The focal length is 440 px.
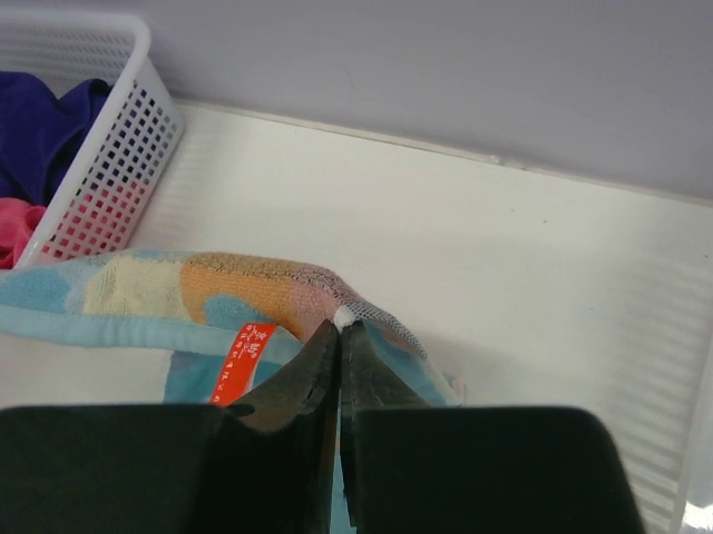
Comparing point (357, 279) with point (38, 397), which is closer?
point (357, 279)

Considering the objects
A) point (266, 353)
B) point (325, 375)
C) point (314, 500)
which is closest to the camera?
point (314, 500)

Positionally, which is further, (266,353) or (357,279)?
(357,279)

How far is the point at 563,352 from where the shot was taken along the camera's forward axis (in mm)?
282

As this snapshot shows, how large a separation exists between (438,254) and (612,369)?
13.6cm

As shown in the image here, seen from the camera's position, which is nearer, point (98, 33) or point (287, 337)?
point (287, 337)

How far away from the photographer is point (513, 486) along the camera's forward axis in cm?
3.0

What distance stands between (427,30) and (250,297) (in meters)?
0.190

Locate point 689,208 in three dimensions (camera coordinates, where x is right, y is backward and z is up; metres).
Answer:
(0.216, -0.285, 0.040)

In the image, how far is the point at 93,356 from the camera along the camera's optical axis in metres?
0.407

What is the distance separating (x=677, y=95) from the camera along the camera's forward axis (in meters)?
0.220

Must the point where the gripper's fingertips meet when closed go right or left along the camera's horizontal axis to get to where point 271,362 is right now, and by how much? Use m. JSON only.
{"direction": "left", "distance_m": 0.025}

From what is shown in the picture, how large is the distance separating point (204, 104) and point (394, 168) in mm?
234

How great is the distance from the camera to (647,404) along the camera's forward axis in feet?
0.845

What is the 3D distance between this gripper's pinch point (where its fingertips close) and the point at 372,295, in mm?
188

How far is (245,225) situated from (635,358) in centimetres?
31.6

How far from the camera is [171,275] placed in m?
0.185

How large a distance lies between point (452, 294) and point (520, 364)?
0.216 feet

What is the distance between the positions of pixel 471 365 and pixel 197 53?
351mm

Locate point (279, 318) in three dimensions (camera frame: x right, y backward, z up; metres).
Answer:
(-0.029, -0.161, -0.018)

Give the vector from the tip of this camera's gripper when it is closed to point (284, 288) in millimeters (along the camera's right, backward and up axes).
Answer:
(-21, -9, 13)

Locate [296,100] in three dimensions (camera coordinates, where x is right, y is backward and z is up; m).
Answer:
(-0.056, -0.395, 0.153)

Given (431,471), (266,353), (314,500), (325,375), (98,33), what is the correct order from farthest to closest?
(98,33) → (266,353) → (325,375) → (314,500) → (431,471)

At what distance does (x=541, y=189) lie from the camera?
32.0 centimetres

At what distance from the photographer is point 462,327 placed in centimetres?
30.7

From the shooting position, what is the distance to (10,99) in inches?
16.44

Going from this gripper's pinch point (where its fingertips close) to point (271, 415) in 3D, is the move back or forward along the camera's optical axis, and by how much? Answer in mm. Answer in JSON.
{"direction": "back", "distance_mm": 78}
